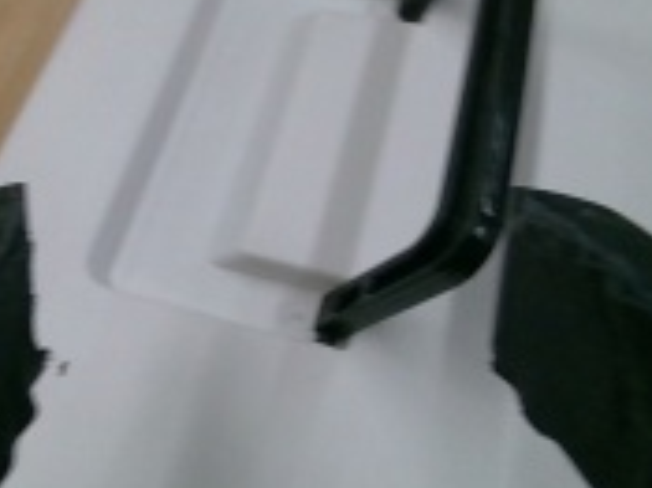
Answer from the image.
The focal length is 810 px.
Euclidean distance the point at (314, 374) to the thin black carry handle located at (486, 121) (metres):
0.058
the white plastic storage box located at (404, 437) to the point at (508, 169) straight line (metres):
0.054
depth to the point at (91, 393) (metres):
0.157
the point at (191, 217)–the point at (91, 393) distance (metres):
0.048
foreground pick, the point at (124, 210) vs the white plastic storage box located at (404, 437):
white plastic storage box located at (404, 437)
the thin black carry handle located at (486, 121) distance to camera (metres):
0.146
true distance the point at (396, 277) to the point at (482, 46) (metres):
0.046
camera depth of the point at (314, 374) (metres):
0.162
